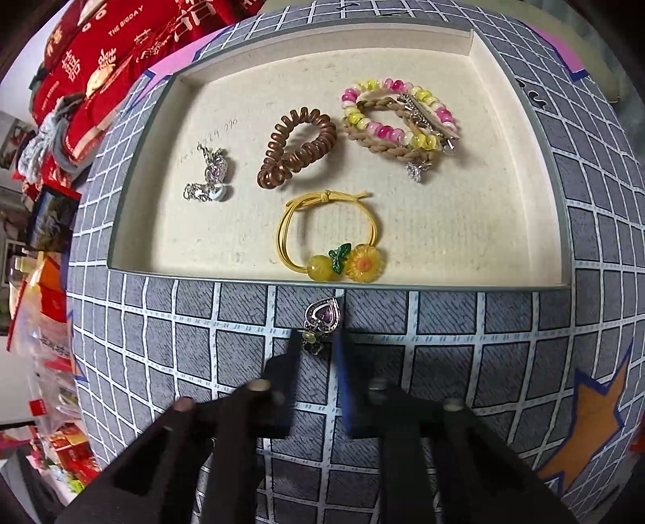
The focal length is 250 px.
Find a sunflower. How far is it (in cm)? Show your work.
Pixel: (361, 266)
Edges: (356, 281), (372, 246)
Apparent span = sqrt((372 - 356)**2 + (281 - 246)**2) = 38 px
Actual span ~ 1.9 cm
Depth = focal length * actual span / apparent span = 250 * 1.9 / 38 = 12.5 cm
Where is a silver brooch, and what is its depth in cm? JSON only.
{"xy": [211, 192], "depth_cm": 15.2}
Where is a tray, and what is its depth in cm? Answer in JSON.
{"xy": [482, 221], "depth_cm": 11.5}
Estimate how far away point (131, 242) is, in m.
0.16
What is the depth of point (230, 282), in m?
0.15
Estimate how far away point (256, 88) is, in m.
0.17
